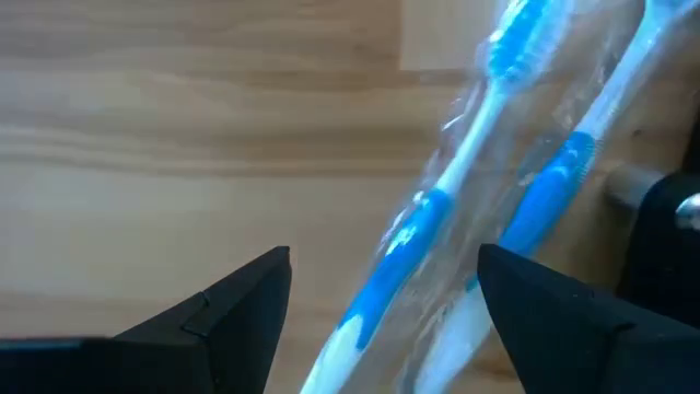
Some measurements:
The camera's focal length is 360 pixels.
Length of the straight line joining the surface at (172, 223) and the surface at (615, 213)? 15.0 cm
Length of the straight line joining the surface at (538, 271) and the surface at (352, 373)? 9.2 cm
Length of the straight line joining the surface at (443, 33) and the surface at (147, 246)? 12.1 cm
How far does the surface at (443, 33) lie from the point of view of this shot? 10.0 cm
